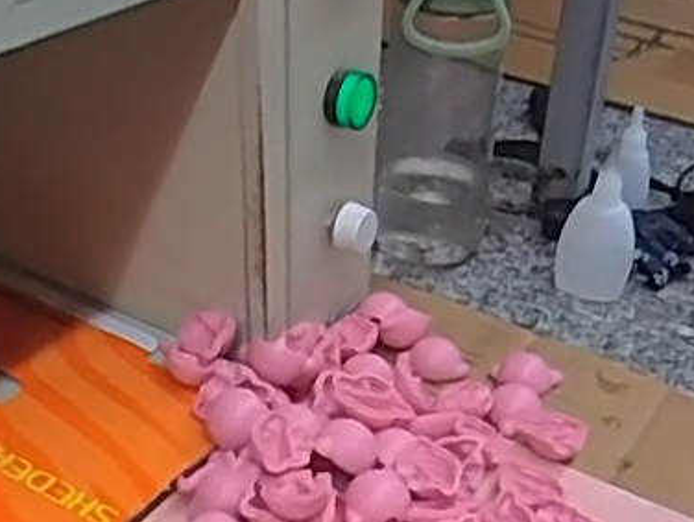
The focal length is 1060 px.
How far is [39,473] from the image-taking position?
0.468 meters

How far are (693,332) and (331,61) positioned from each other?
278mm

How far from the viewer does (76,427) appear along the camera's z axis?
0.495 m

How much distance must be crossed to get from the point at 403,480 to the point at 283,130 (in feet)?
0.545

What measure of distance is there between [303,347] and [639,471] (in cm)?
17.4

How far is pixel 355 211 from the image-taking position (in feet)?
1.778

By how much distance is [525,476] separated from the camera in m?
0.487

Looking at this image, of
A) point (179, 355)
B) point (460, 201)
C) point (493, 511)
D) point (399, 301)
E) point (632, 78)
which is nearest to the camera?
point (493, 511)

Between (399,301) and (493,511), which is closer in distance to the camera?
(493,511)

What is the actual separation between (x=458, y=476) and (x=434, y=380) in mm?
97

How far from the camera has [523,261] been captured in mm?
685

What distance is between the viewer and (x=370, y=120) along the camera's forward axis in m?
0.529

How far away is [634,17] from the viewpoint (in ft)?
3.402

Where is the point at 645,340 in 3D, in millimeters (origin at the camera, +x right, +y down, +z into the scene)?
(173, 46, 613)

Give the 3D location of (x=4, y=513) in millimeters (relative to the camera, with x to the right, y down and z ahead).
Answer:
(-144, 107, 447)

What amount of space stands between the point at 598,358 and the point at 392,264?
0.480 feet

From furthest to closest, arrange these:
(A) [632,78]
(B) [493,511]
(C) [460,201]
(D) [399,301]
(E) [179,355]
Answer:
(A) [632,78] → (C) [460,201] → (D) [399,301] → (E) [179,355] → (B) [493,511]

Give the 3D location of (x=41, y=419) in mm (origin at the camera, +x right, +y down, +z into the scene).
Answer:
(-142, 74, 496)

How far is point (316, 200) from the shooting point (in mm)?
544

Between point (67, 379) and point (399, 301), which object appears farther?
point (399, 301)

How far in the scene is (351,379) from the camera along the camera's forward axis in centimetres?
52.0

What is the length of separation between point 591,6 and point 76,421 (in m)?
0.373
